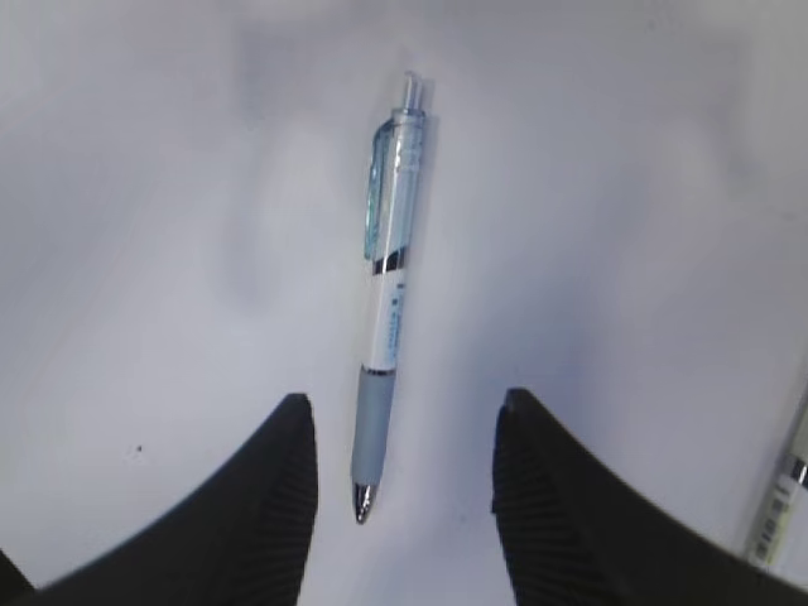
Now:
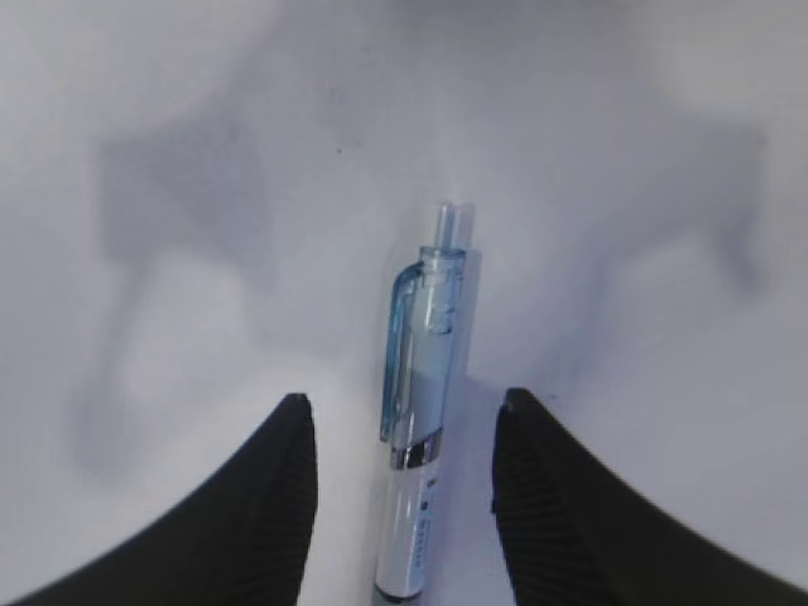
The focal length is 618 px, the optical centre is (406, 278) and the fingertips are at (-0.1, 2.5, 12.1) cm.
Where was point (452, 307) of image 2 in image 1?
[415, 151]
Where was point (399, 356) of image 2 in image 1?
[378, 195]
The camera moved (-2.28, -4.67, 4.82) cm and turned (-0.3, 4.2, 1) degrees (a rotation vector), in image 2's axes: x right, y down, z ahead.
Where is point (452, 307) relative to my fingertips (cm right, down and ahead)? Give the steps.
Same point in image 1: (415, 151)
Lens distortion: small
Without the rotation = (415, 151) rotated by (0.3, -4.2, -1) degrees = (367, 148)
Shift in y = 148 - 307 = -159 px
Pixels from centre = 148 - 278 = -130 px
Depth = (focal length * move down - pixels from centre * move ahead) / shift = (618 * (-4.67) - (-130) * 4.82) / (-159) = (-2886.06 - (-626.6)) / (-159) = -2259.46 / (-159) = 14.2 cm
Right of the camera = (x - centre x) * depth / focal length = (452 - 406) * 14.2 / 618 = 1.1 cm
Down from the camera = (y - centre y) * depth / focal length = (307 - 278) * 14.2 / 618 = 0.7 cm
Offset = (right, down, depth) - fingertips = (1.1, 0.7, 14.2) - (-0.1, 2.5, 12.1) = (1.2, -1.8, 2.1) cm
Between the fingers? no
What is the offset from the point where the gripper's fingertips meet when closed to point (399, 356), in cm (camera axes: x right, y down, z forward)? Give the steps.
Same point in image 1: (378, 195)
Lens distortion: small
Without the rotation = (378, 195) rotated by (0.3, -4.2, -1) degrees = (331, 192)
Shift in y = 192 - 356 = -164 px
Pixels from centre = 192 - 278 = -86 px
Depth = (focal length * move down - pixels from centre * move ahead) / shift = (618 * (-4.67) - (-86) * 4.82) / (-164) = (-2886.06 - (-414.52)) / (-164) = -2471.54 / (-164) = 15.1 cm
Right of the camera = (x - centre x) * depth / focal length = (399 - 406) * 15.1 / 618 = -0.2 cm
Down from the camera = (y - centre y) * depth / focal length = (356 - 278) * 15.1 / 618 = 1.9 cm
Offset = (right, down, depth) - fingertips = (-0.2, 1.9, 15.1) - (-0.1, 2.5, 12.1) = (-0.1, -0.6, 3.0) cm
Between the fingers? no
